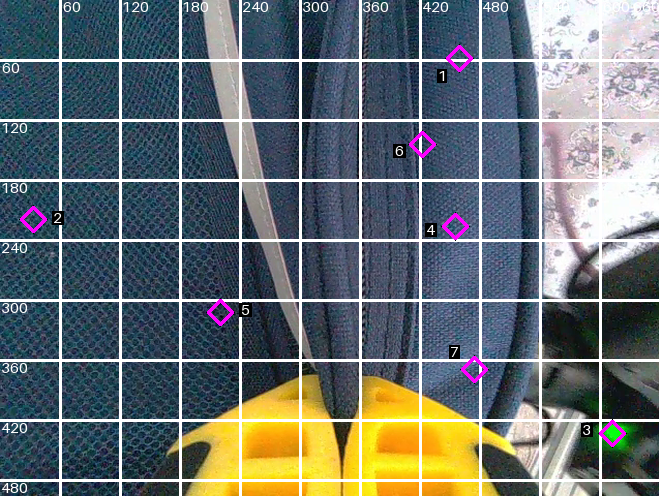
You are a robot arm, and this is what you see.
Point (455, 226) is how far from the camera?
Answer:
9.4 cm
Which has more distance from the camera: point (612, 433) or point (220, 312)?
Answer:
Point (612, 433)
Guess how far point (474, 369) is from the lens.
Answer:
9.5 cm
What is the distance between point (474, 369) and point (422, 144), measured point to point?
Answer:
5.4 cm
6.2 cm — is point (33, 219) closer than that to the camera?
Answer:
No
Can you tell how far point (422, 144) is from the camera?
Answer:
9.5 cm
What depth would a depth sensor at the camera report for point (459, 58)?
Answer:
9.8 cm
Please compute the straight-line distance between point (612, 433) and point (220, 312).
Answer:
20.5 cm
